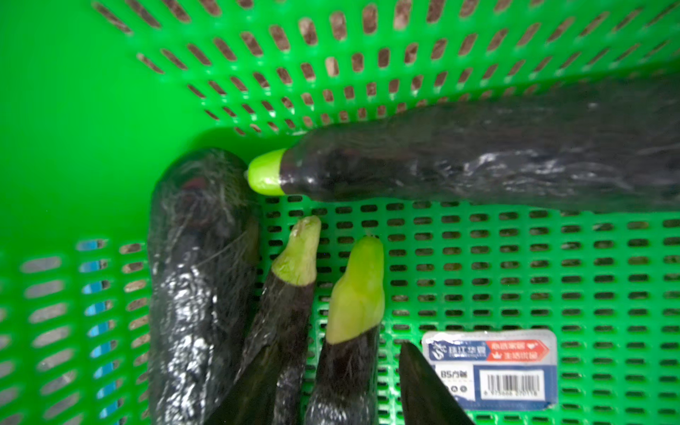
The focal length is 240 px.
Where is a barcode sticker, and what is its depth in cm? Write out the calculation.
Position in the image: (501, 384)
Opposite edges: (512, 369), (512, 399)
Size in pixels = 399 - 369 = 30 px
Physical size ≈ 1.4 cm
Distance from the camera = focal length · physical size / size in pixels = 240 · 1.4 / 30 = 11.2 cm
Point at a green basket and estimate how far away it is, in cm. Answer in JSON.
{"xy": [173, 78], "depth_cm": 8.4}
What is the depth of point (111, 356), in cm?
11.3
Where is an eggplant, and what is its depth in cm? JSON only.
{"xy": [343, 400], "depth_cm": 6.6}
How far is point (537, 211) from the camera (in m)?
0.12
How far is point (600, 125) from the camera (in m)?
0.07
